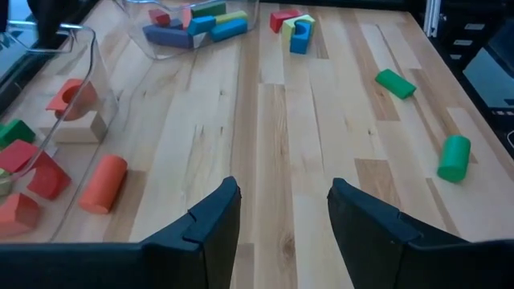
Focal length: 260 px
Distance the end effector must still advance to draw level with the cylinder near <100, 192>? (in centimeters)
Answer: About 14.3 cm.
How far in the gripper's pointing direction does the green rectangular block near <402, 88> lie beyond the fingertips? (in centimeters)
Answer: About 33.6 cm.
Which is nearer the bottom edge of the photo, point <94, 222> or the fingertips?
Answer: Point <94, 222>.
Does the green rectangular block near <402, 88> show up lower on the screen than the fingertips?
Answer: No.
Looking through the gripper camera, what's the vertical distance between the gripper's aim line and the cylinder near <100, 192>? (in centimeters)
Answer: 8.3 cm down.
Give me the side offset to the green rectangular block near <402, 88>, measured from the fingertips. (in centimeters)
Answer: 22.4 cm to the right.
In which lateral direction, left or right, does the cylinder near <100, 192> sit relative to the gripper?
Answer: Left.
